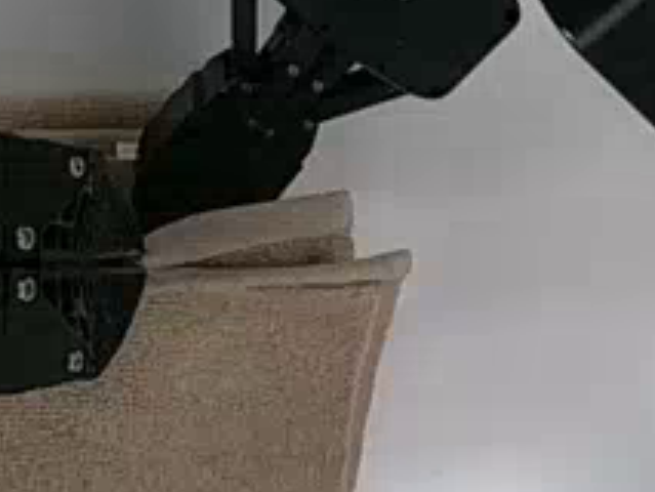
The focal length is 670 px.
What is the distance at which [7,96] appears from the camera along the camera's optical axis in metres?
0.278

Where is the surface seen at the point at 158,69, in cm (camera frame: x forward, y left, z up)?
(30.2, 7.5, 7.8)

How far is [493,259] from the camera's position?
38.8cm

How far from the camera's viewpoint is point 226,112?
0.241m

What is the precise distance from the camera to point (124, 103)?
0.298m

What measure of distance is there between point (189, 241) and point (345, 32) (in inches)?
3.29

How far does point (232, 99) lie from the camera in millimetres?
238

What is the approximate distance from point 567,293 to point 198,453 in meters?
0.256

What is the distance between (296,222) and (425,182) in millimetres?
145

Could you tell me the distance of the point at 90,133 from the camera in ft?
0.949

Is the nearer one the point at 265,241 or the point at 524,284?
the point at 265,241

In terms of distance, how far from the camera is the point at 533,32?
0.383 m

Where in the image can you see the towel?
(213, 413)

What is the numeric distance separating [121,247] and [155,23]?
14.5 cm

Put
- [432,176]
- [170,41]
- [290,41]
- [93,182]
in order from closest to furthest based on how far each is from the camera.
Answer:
[93,182] → [290,41] → [170,41] → [432,176]

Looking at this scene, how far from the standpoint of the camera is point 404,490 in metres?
0.379

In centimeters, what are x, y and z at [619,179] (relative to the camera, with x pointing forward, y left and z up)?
(42.3, -19.0, 4.3)

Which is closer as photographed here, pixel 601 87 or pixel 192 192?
pixel 192 192
